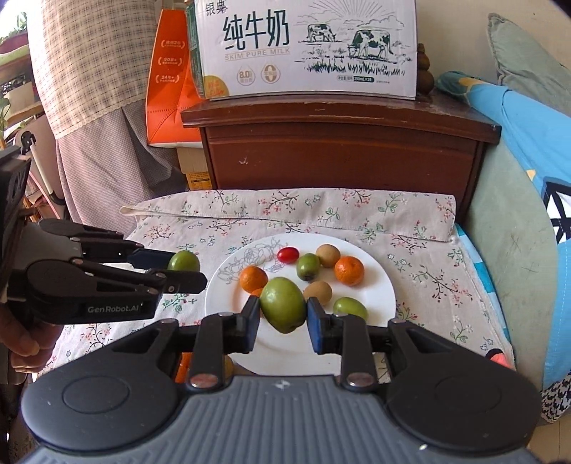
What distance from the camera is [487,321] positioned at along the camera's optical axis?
0.761 ft

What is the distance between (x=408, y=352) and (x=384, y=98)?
37.5 cm

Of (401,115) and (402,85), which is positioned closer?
(401,115)

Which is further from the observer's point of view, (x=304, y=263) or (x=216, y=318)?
(x=304, y=263)

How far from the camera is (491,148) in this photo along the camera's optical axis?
0.289 metres

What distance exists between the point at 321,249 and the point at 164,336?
250mm

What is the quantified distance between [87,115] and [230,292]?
1.715ft

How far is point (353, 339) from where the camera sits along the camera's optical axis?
0.078 metres

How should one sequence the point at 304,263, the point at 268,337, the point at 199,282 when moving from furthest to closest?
the point at 304,263
the point at 268,337
the point at 199,282

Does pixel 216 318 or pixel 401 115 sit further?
pixel 401 115

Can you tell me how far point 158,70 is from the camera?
0.445 m

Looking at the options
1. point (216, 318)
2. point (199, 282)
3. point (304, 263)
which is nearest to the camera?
point (216, 318)

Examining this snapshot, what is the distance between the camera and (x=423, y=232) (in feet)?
1.161

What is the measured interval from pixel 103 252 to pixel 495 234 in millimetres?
459

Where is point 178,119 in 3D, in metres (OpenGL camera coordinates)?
(-0.213, 0.249, -0.477)

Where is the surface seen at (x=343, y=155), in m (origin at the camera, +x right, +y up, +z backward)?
(0.089, 0.124, -0.367)

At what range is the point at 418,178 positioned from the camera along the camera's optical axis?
0.359 meters

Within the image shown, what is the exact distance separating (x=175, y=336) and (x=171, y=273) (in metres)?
0.113

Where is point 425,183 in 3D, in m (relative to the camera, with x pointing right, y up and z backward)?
(0.221, 0.088, -0.361)

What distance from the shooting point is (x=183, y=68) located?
465 millimetres

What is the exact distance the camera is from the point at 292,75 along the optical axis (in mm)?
347

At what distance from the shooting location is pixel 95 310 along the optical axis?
4.51 inches

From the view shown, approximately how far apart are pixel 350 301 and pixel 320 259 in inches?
2.98
